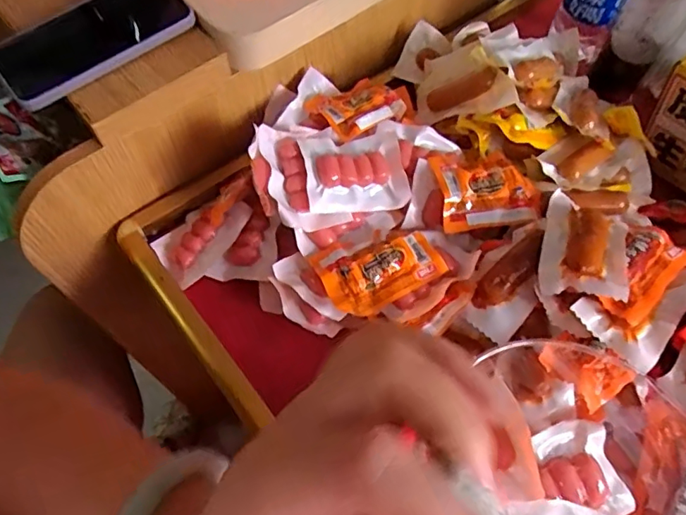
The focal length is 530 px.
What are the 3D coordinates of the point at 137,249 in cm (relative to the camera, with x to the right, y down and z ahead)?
(-18.0, -0.7, 46.5)

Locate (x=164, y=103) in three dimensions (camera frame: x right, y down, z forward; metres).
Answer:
(-0.141, -0.122, 0.421)

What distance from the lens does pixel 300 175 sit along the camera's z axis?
43.6 centimetres

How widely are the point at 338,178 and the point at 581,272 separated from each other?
19.7 cm

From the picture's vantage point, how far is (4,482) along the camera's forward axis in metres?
0.258

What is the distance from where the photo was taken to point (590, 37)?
58.8cm

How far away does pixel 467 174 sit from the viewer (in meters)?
0.446

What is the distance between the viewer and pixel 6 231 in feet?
1.473

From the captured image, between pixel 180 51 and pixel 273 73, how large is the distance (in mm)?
84

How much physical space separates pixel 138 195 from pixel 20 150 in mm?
97

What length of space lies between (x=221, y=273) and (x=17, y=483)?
0.234 metres

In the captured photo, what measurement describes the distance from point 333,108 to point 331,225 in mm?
120

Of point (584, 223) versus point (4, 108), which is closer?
point (584, 223)

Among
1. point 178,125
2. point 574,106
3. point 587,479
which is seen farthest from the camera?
point 574,106

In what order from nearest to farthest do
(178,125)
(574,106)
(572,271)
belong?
(572,271) < (178,125) < (574,106)

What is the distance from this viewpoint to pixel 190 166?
19.66 inches

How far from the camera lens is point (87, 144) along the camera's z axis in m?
0.414

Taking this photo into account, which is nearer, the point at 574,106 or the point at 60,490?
the point at 60,490

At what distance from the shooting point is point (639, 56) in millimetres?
534

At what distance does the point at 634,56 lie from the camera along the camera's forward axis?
53.5cm

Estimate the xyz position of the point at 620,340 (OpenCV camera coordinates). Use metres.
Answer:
(0.191, 0.057, 0.367)

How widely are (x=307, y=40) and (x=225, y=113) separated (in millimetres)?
98

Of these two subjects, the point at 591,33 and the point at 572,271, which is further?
the point at 591,33
